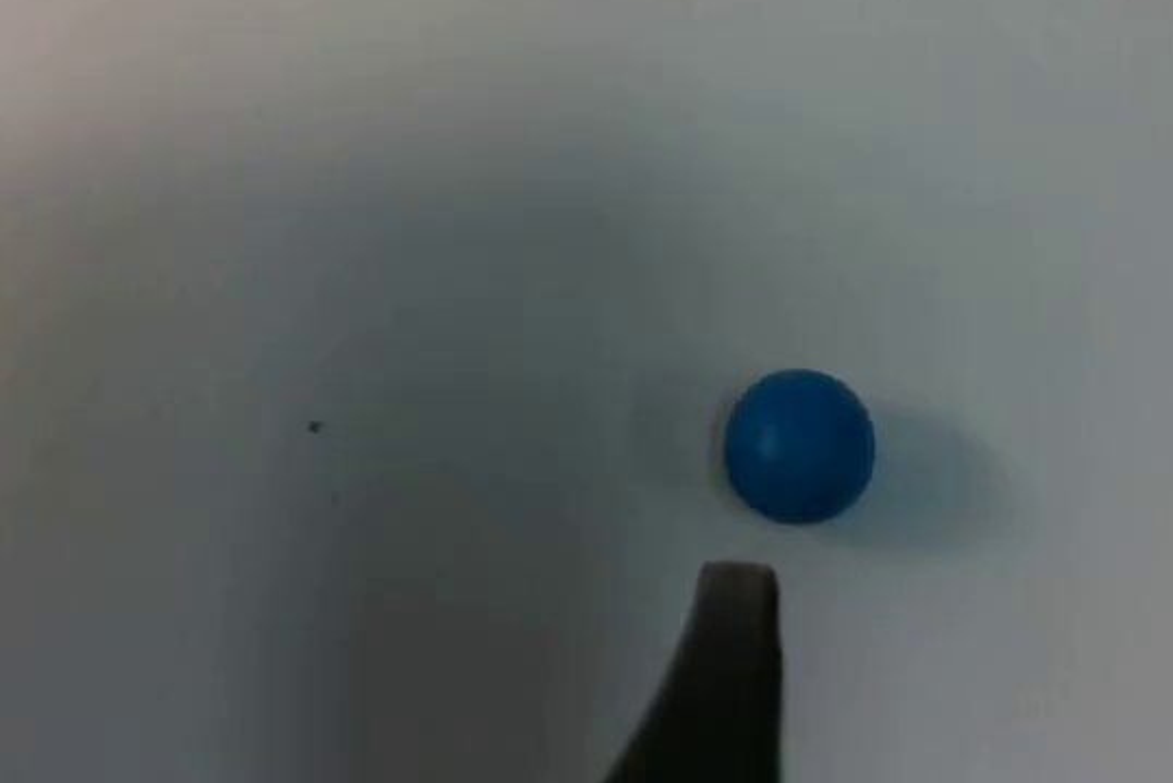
Question: Can you tell how far the blue ball is from the camera? Answer in centimetres. Just the number.
Answer: 36.0

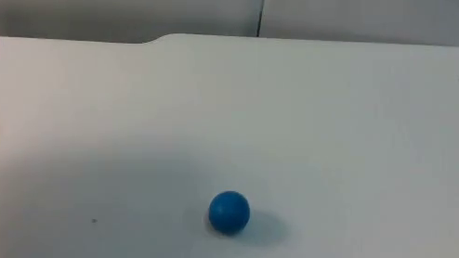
Question: Can you tell how far the blue ball is from the camera? Answer in centimetres. Just the number.
Answer: 56.7

